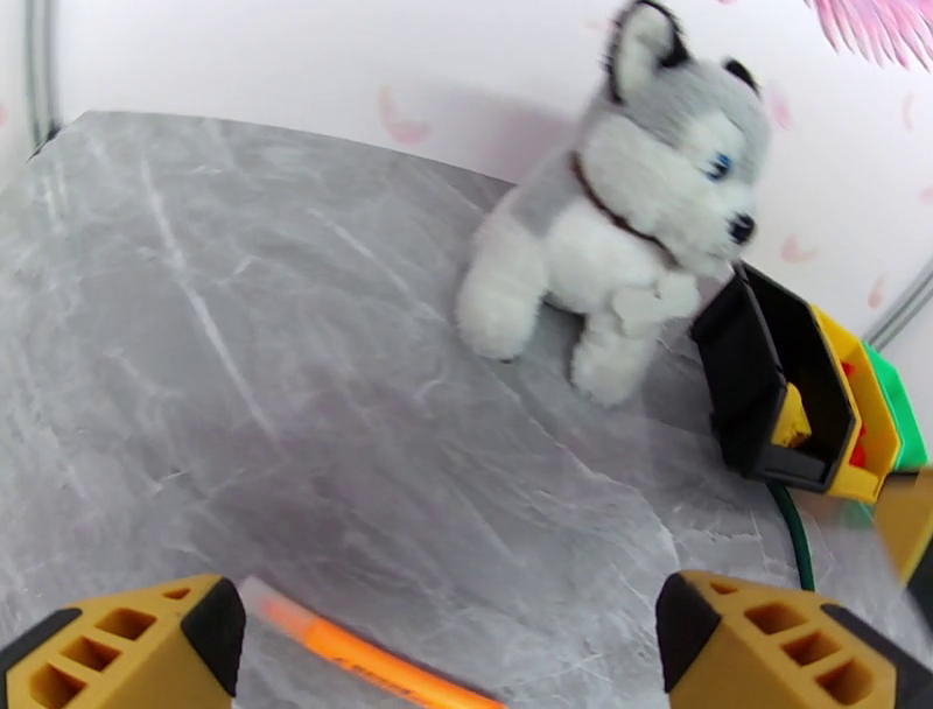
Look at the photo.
- the plush husky at 643,208 offset from gripper (L/R): Right by 87 millimeters.
- end effector line-up move for the orange marker at 325,638: Left by 55 millimeters and down by 95 millimeters.
- tool tip to the yellow bin at 856,483: 430 millimeters.
- Vertical fingertip aim correction toward the plush husky at 643,208 (wrist cam): Up.
- fingertip approach distance the orange marker at 325,638: 45 millimeters.
